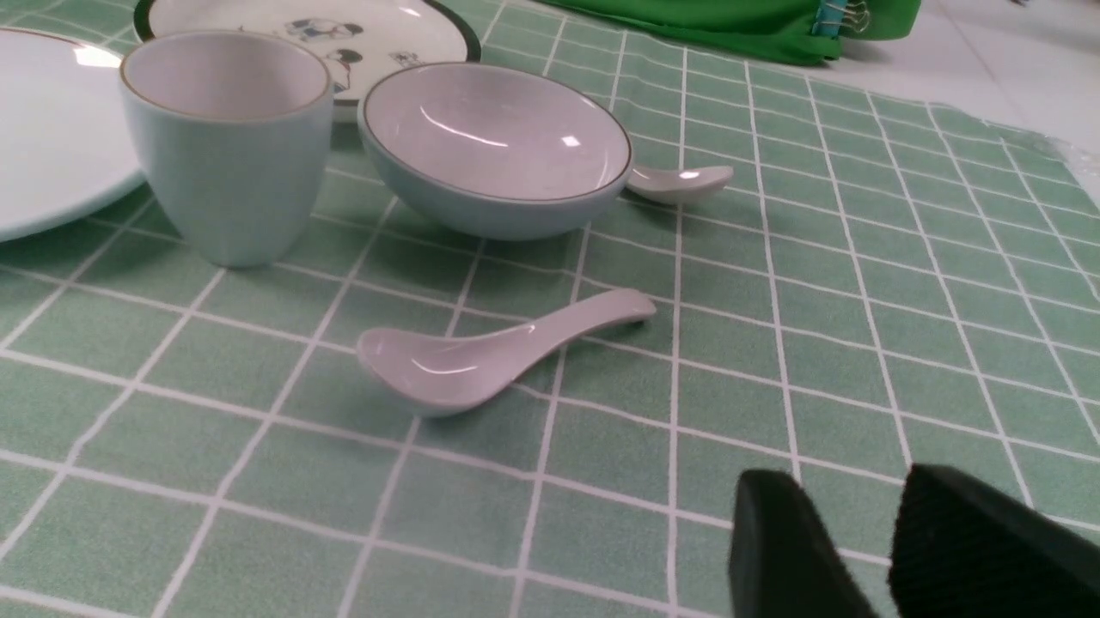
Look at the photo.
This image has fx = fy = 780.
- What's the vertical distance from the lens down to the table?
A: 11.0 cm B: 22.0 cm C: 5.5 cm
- B
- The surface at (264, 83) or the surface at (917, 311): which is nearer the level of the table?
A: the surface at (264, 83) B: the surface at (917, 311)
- B
